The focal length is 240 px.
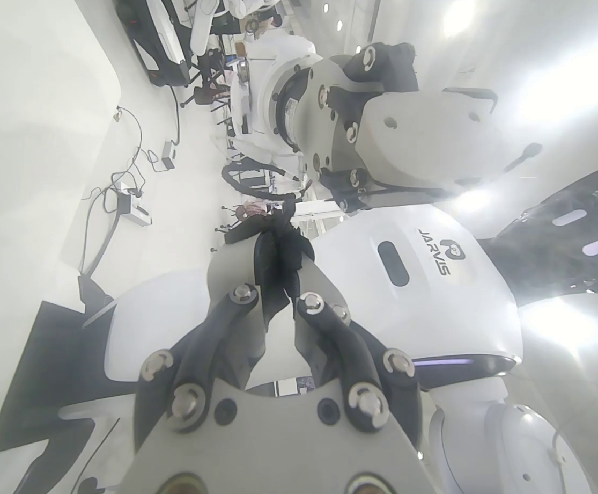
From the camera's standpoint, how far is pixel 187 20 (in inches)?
83.98

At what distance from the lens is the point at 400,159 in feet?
0.297

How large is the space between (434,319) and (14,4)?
2.338 feet

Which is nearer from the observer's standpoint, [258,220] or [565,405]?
[258,220]

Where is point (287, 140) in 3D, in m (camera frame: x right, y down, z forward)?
(-0.012, -0.096, 0.212)

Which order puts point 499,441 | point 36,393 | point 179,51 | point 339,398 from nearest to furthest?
point 339,398 → point 499,441 → point 36,393 → point 179,51

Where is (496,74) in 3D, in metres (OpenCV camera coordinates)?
(2.617, -2.305, 3.322)

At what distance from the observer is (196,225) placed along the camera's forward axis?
8.952 ft

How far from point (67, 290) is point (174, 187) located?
6.116 feet

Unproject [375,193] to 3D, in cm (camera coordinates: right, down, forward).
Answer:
(3.9, -2.8, 12.6)

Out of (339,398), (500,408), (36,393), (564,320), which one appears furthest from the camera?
(564,320)

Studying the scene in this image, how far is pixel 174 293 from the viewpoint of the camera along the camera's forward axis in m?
0.404

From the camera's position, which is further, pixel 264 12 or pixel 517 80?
pixel 517 80

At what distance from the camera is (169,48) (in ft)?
6.206

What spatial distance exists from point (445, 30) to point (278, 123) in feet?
16.656

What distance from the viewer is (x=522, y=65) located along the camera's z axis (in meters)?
3.072

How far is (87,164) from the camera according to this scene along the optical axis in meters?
0.398

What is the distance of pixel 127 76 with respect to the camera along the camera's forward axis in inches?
68.45

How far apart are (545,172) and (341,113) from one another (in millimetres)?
4281

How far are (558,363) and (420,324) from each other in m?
4.448

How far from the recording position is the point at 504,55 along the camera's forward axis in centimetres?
319.6

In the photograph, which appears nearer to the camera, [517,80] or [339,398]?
[339,398]

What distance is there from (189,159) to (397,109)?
315.9 cm
